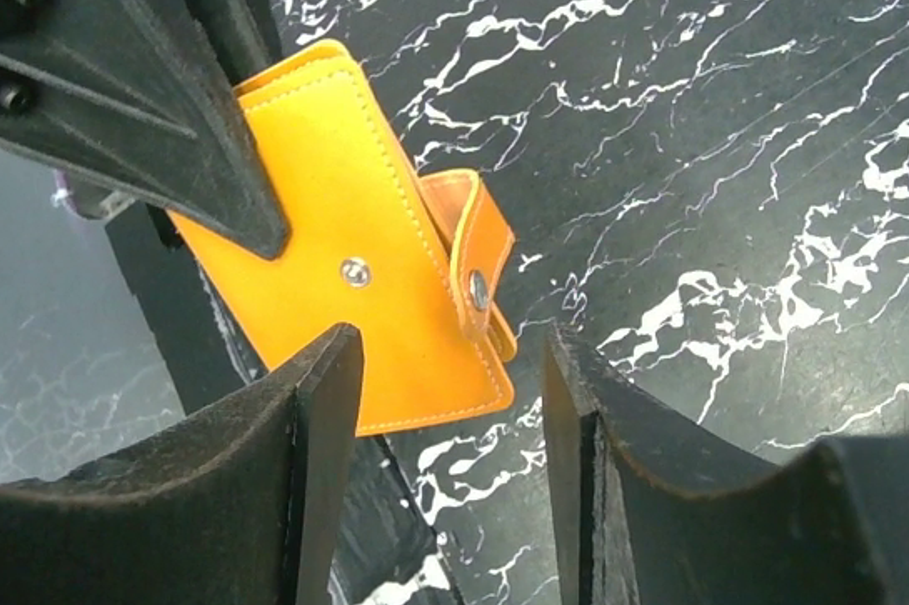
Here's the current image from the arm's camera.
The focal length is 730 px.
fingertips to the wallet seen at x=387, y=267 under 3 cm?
no
